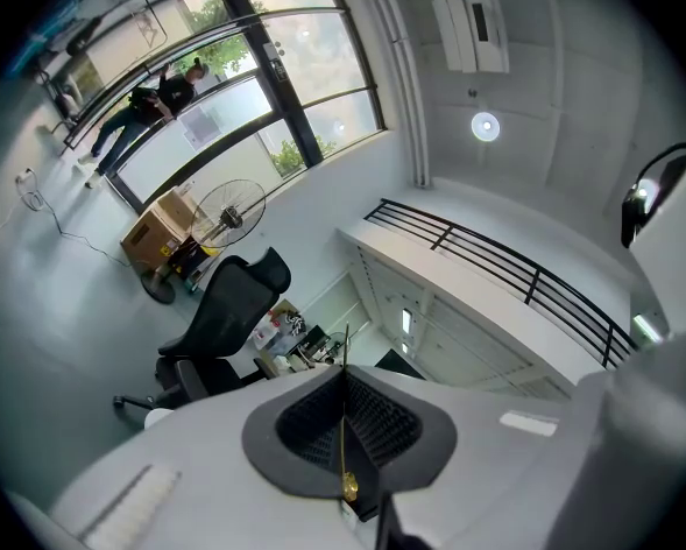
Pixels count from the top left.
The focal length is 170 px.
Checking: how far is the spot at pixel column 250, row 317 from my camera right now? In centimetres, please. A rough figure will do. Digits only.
94
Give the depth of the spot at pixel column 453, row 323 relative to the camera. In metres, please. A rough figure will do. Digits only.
2.66
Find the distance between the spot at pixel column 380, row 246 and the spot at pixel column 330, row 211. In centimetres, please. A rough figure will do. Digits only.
111
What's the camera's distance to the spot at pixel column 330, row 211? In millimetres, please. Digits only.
3058
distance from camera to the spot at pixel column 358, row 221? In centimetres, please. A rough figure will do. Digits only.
333
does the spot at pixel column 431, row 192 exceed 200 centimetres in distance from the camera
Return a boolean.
True
